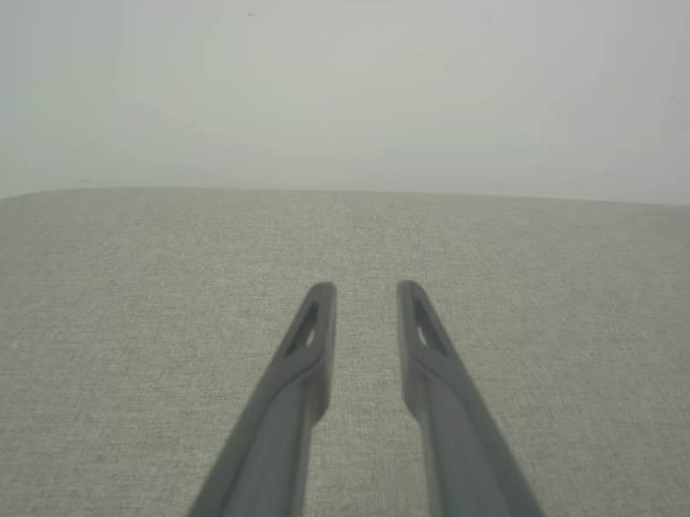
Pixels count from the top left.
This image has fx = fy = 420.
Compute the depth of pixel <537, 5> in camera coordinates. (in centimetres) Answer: 50.5cm
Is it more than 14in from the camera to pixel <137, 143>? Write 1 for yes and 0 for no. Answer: 1
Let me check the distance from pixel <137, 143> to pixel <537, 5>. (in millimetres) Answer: 572mm
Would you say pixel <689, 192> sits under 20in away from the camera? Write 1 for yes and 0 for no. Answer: 0
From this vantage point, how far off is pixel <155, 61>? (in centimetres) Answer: 56.3cm
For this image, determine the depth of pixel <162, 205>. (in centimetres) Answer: 44.0cm
